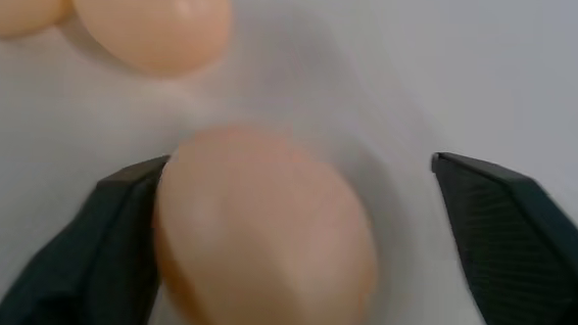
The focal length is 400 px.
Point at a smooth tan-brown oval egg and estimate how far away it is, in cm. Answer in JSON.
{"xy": [267, 258], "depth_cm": 6.8}
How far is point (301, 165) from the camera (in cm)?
7.9
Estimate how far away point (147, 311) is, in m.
0.079
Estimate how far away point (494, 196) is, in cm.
7.4
